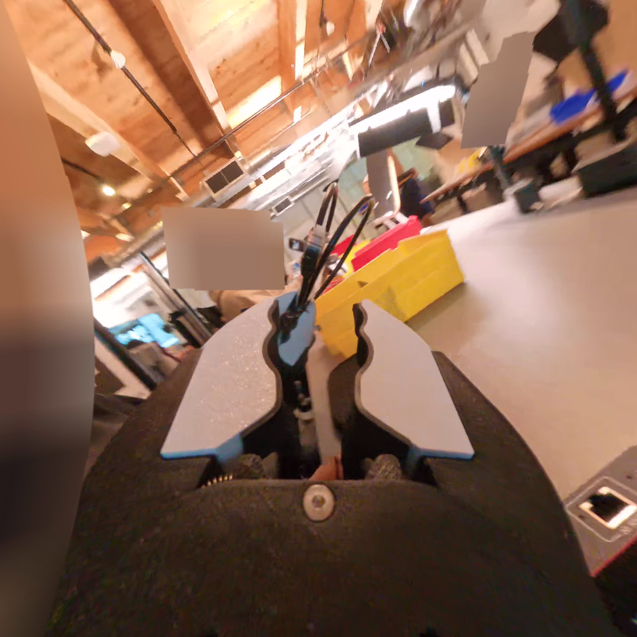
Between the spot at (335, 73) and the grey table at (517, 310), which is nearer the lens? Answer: the grey table at (517, 310)
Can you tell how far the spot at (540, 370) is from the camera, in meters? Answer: about 0.241m
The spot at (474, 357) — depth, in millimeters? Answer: about 306mm
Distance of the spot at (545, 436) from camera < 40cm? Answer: yep
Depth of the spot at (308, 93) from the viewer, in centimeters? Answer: about 468.7cm
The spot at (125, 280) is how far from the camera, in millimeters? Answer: about 4977mm
